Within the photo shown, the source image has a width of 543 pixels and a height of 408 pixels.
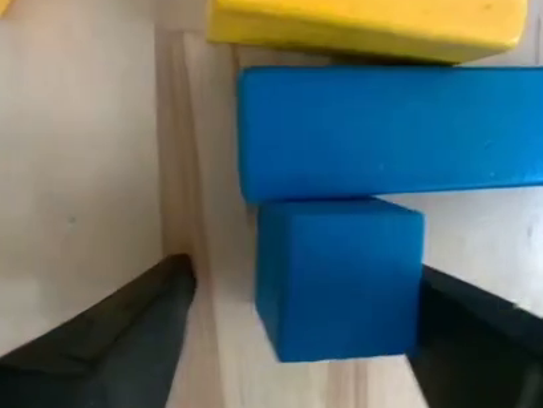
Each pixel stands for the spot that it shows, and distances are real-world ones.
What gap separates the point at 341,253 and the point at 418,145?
31 mm

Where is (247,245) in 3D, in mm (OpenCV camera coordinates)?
(-6, 10, 109)

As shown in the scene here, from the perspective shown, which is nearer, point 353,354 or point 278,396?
point 353,354

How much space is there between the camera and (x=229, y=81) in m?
0.10

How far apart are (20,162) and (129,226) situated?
2.8 cm

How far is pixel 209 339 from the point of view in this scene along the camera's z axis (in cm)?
11.1

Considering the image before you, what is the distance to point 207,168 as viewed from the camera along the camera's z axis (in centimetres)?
10.4

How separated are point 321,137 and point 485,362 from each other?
0.05 m

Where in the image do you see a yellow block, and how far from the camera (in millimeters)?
(371, 5), 74 millimeters

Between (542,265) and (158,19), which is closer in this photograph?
(158,19)

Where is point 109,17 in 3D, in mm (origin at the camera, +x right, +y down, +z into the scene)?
(-36, -41, 93)

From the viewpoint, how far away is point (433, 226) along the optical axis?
4.74 inches

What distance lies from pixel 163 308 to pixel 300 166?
3.9 centimetres

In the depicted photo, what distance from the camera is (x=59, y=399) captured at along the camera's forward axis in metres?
0.05

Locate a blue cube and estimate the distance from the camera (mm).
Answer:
[404, 293], 85 mm

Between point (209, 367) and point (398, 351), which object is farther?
point (209, 367)

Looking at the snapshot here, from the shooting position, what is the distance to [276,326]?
3.30 inches

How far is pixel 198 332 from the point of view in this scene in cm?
11.0

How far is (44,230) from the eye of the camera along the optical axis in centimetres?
9.8

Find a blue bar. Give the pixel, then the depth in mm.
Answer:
(417,133), 94 mm
